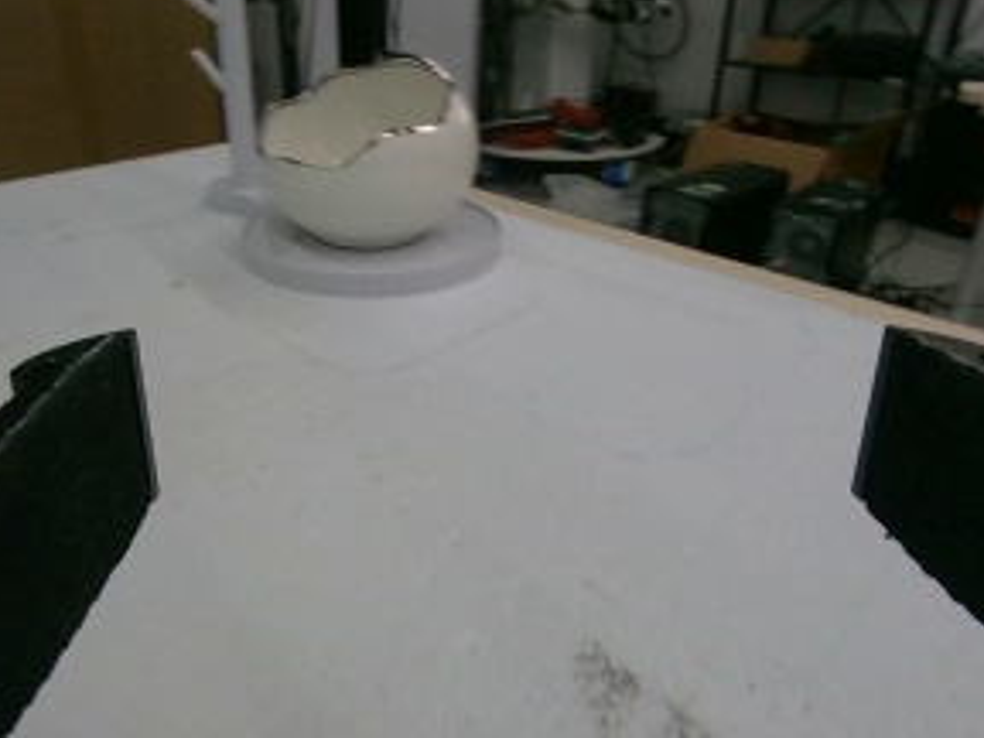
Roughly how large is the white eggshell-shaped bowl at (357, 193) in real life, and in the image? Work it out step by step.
Physical size: about 12.5 cm
Edge pixels: (265, 181), (475, 133)
Size in pixels = sqrt((475 - 265)^2 + (181 - 133)^2) = 215 px
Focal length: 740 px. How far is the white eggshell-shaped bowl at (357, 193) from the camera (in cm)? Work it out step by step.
Depth = focal length * physical size / size in pixels = 740 * 12.5 / 215 = 43.0 cm
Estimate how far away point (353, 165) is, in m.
0.397
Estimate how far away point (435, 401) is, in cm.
32.4
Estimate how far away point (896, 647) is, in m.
0.203
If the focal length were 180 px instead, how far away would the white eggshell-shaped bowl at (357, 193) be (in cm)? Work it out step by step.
Depth = focal length * physical size / size in pixels = 180 * 12.5 / 215 = 10.5 cm
